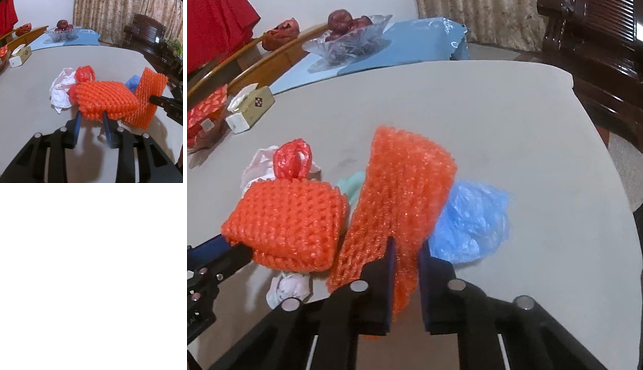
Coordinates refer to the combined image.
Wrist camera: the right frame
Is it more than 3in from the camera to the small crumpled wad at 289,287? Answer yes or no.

Yes

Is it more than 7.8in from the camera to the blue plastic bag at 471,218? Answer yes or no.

No

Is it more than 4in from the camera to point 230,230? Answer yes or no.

Yes

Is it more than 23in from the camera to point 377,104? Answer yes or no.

No

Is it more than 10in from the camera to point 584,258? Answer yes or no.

No

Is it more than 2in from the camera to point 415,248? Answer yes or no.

Yes

